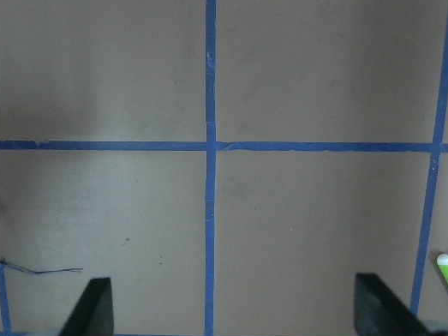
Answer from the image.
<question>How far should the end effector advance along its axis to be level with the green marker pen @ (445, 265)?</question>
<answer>0.263 metres</answer>
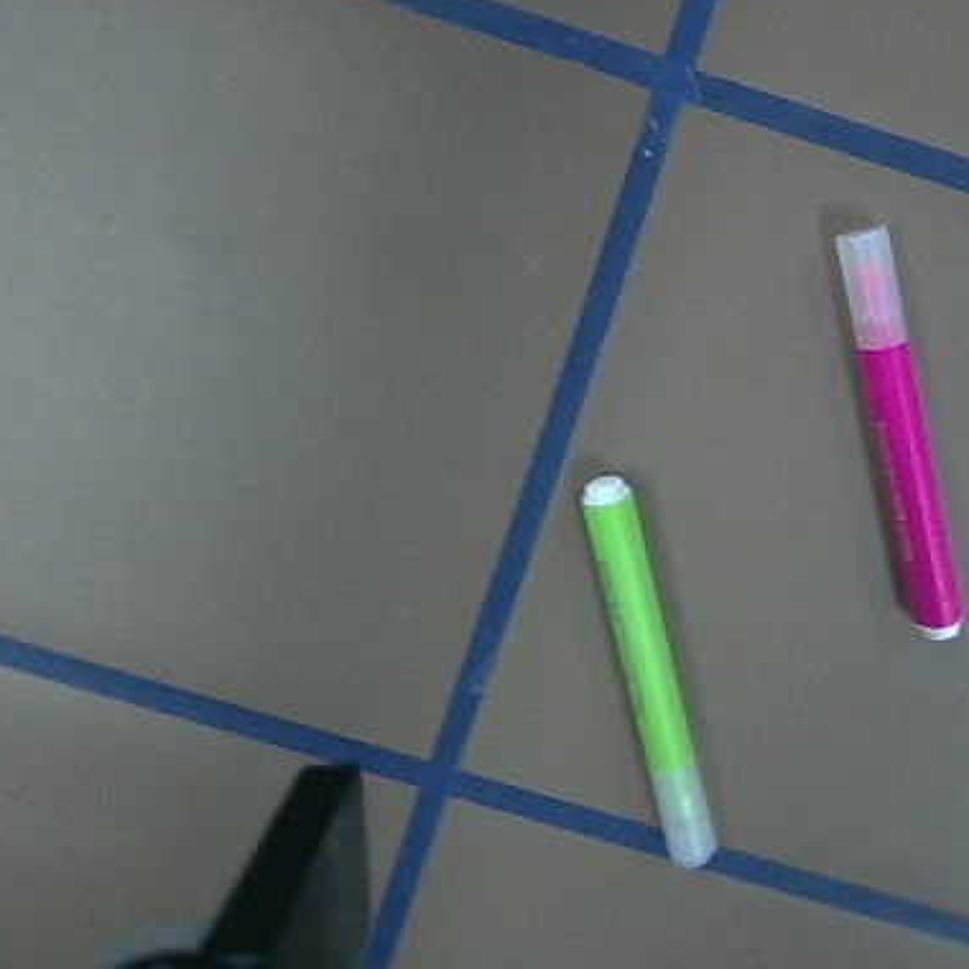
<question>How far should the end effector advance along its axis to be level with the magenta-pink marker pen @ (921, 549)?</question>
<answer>0.201 metres</answer>
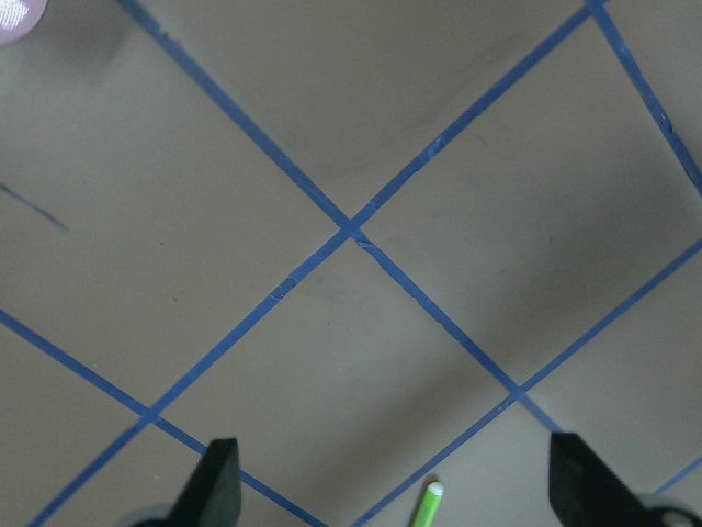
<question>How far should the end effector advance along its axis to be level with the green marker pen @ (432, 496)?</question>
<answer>0.325 metres</answer>
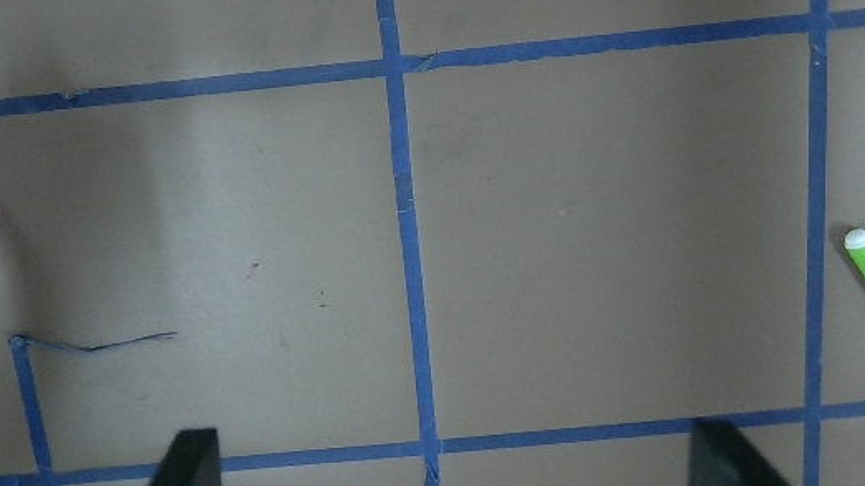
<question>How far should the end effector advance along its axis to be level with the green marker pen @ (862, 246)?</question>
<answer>0.279 metres</answer>
